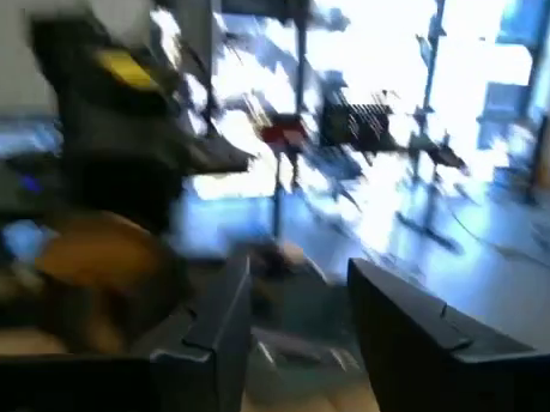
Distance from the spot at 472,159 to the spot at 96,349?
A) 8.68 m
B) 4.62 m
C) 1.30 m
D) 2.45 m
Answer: B
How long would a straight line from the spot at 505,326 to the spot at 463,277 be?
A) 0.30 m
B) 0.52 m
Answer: B
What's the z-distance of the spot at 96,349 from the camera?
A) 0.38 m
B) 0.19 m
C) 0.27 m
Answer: B
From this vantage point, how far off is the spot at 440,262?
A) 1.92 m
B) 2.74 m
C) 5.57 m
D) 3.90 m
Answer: B
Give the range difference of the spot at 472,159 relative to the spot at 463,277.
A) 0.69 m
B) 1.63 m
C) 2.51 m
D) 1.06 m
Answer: B
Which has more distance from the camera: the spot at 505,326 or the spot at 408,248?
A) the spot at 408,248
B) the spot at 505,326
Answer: A
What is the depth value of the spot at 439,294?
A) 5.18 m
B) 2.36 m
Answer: B
